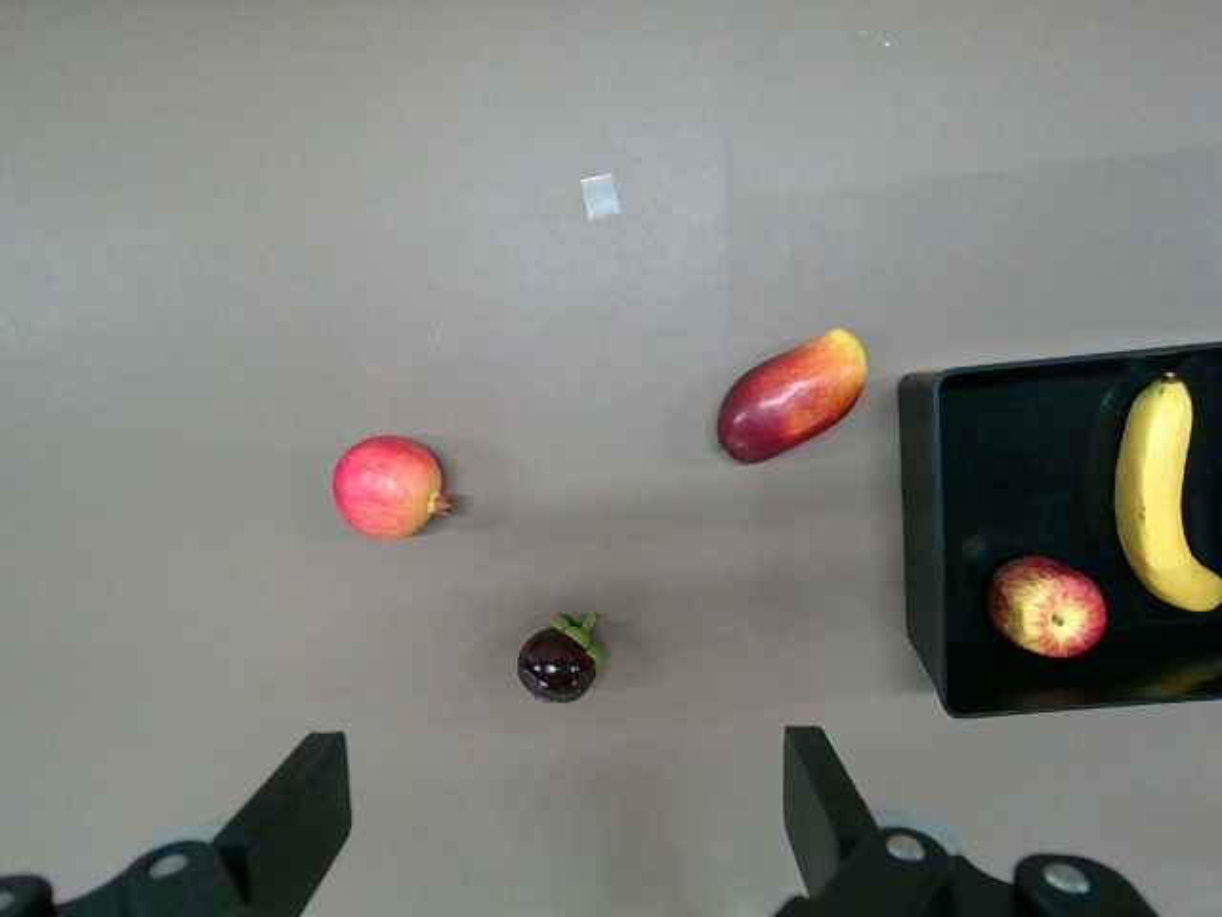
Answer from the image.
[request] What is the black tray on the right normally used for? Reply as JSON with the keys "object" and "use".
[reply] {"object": "black tray", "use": "holding or carrying items"}
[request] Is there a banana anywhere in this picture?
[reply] Yes, there is a yellow banana at the right side.
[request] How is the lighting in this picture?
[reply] The lighting is soft and fairly even, with only faint shadows around the objects.
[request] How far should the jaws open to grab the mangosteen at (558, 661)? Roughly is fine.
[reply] 7 cm or so.
